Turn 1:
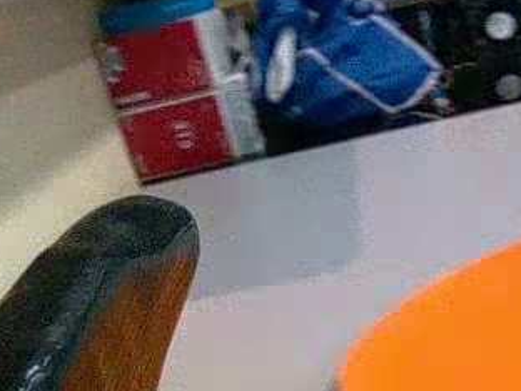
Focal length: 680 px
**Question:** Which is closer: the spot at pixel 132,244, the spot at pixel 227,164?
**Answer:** The spot at pixel 132,244.

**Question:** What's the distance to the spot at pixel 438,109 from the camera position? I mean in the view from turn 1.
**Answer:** 101.4 cm.

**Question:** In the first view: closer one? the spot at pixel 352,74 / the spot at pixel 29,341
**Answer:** The spot at pixel 29,341.

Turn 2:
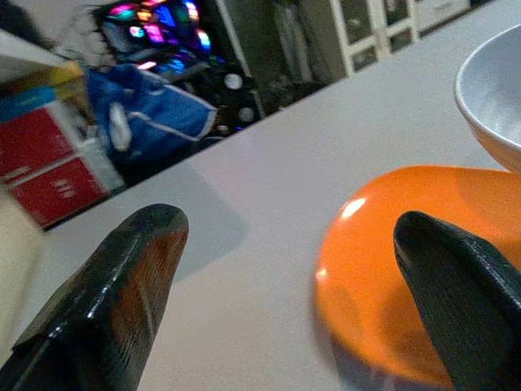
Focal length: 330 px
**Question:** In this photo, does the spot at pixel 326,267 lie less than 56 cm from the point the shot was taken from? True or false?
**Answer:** True.

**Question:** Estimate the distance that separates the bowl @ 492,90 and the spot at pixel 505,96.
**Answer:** 1.2 cm.

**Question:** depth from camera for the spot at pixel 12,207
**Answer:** 64.4 cm.

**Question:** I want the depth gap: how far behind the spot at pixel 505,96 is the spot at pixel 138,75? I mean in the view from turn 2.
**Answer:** 59.8 cm.

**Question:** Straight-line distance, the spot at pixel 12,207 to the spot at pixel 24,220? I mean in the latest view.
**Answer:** 3.4 cm.

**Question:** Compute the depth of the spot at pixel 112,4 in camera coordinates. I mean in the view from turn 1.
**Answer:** 109.0 cm.

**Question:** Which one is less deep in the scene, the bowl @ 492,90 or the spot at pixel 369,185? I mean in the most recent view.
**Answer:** The bowl @ 492,90.

